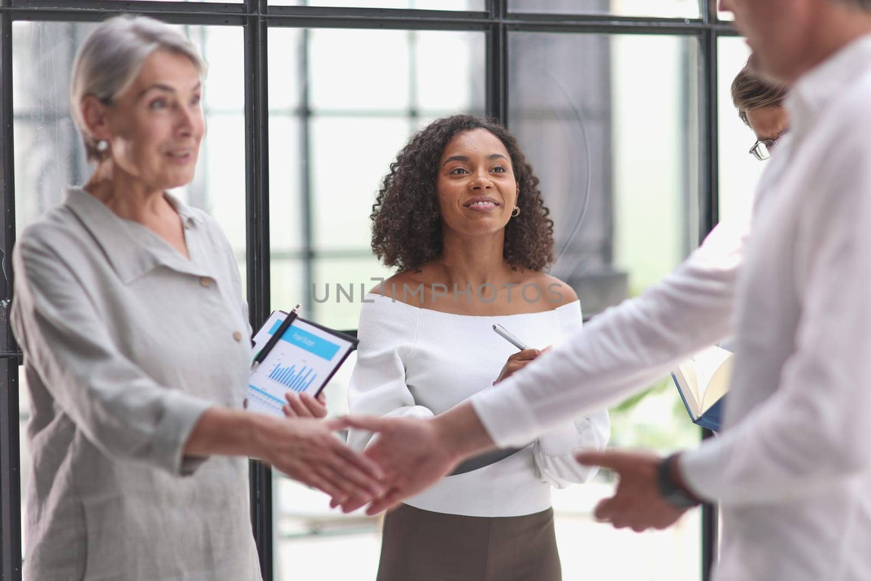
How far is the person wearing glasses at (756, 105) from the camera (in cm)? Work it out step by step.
Edge pixels: (740, 70), (769, 157)
True span ≈ 26.7 cm
Span in pixels = sqrt((769 - 740)^2 + (157 - 70)^2) = 92 px
Focal length ≈ 830 px
Distance from the camera = focal length * true span / span in pixels = 830 * 26.7 / 92 = 240.9 cm
